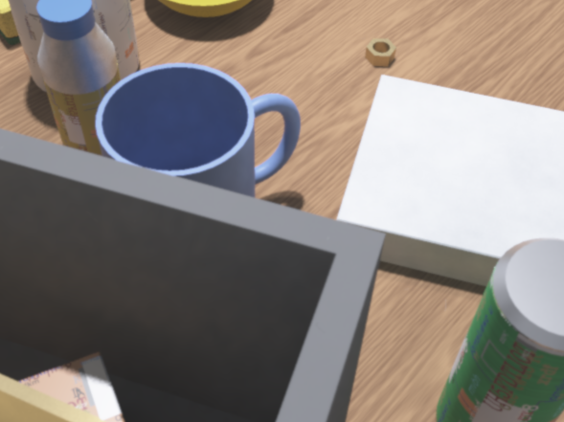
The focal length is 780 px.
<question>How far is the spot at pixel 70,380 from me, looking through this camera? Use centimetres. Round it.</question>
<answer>35 cm</answer>
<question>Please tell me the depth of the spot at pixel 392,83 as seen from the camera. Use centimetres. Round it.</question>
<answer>52 cm</answer>
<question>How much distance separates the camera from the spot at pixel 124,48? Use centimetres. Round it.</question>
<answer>54 cm</answer>
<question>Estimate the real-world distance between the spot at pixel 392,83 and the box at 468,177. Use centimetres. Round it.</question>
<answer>9 cm</answer>
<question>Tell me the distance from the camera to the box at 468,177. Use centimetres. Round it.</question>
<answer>47 cm</answer>
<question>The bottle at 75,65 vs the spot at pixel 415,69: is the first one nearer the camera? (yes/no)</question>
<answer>yes</answer>
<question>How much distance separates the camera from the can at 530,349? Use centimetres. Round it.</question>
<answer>30 cm</answer>
